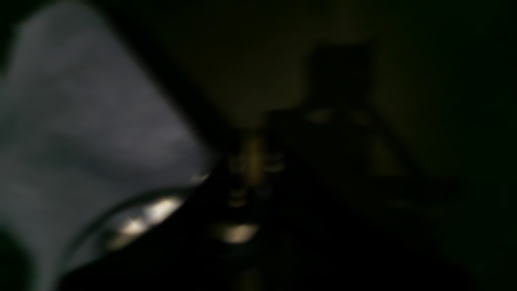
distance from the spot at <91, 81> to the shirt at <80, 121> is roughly 0.03m
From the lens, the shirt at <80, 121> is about 0.15m away.
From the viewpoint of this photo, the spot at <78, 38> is 0.15m away.
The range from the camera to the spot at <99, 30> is 0.15m.
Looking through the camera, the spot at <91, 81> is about 0.15m away.
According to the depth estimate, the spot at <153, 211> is 0.14m from the camera.
